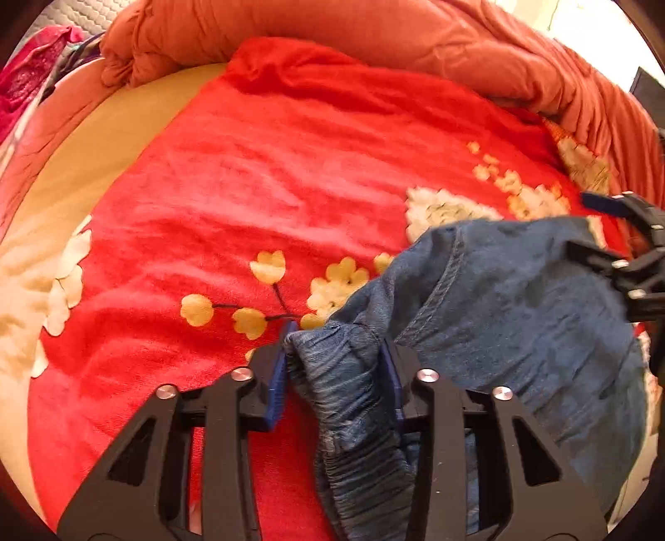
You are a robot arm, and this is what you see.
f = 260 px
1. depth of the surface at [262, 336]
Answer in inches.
approx. 4.6 in
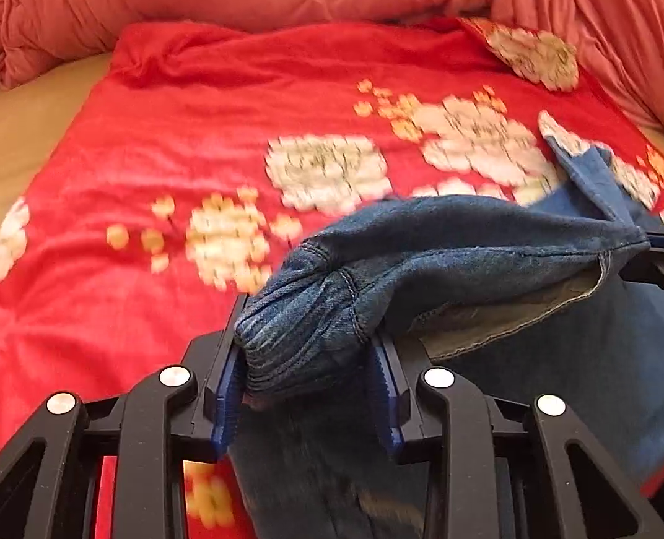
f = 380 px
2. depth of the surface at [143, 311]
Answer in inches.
approx. 8.6 in
